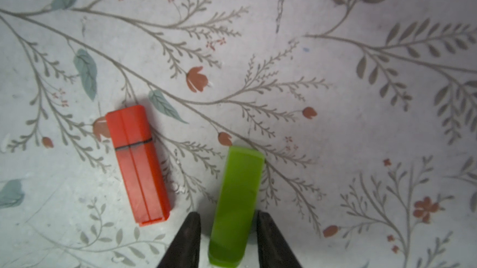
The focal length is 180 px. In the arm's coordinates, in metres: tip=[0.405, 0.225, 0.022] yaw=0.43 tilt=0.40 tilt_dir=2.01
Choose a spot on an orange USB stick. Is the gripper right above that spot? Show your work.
Orange USB stick: at (129, 126)
Where the gripper would land: (229, 224)
Gap right in the image ≈ -0.049 m
Gap up in the image ≈ 0.048 m
Image right, in the arm's axes = (cos(yaw), sin(yaw)) = (cos(0.43), sin(0.43)) = (0.909, 0.417)
Image up, in the arm's axes = (-sin(yaw), cos(yaw)) = (-0.417, 0.909)
Move = gap right × image right + gap up × image up = -0.049 × (0.909, 0.417) + 0.048 × (-0.417, 0.909) = (-0.065, 0.023) m
Target = tip + move = (0.405, 0.225) + (-0.065, 0.023) = (0.340, 0.248) m
Length of the move = √((-0.065)² + 0.023²) = 0.069 m
Lined up (within 0.02 m)? 0.069 ≥ 0.02, so no
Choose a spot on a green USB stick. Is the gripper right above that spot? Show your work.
Green USB stick: at (242, 175)
Where the gripper would land: (229, 224)
Gap right in the image ≈ 0.005 m
Gap up in the image ≈ 0.026 m
Image right, in the arm's axes = (cos(yaw), sin(yaw)) = (cos(0.43), sin(0.43)) = (0.909, 0.417)
Image up, in the arm's axes = (-sin(yaw), cos(yaw)) = (-0.417, 0.909)
Move = gap right × image right + gap up × image up = 0.005 × (0.909, 0.417) + 0.026 × (-0.417, 0.909) = (-0.006, 0.026) m
Target = tip + move = (0.405, 0.225) + (-0.006, 0.026) = (0.399, 0.251) m
Length of the move = √((-0.006)² + 0.026²) = 0.027 m
Lined up (within 0.02 m)? 0.027 ≥ 0.02, so no
